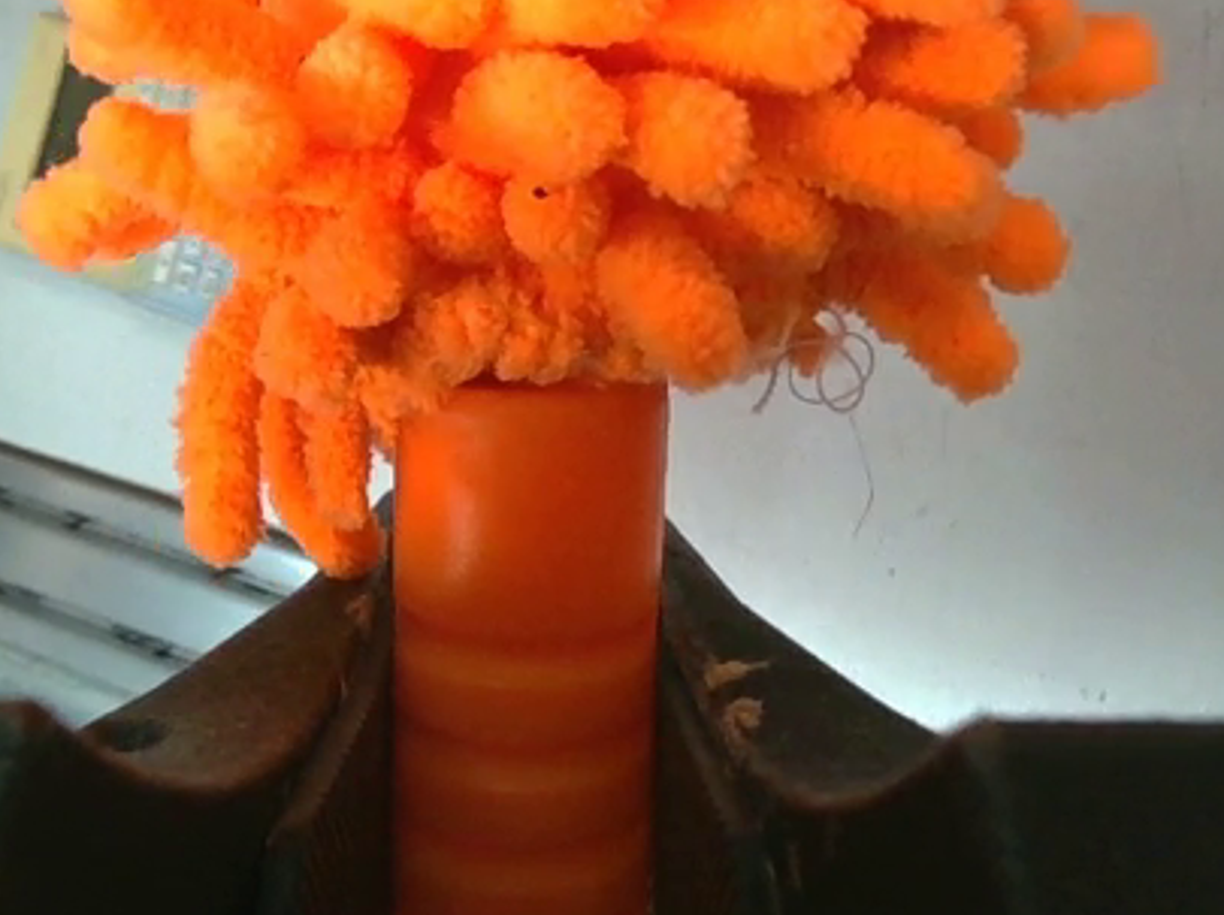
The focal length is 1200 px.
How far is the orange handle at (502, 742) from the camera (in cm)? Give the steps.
Actual span ≈ 2.3 cm
Endpoints: (397, 742), (651, 742)
Span in pixels = 651 - 397 = 254 px
Depth = focal length · actual span / span in pixels = 1200 · 2.3 / 254 = 10.9 cm
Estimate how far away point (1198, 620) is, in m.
0.28
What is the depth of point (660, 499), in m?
0.11
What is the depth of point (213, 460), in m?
0.10
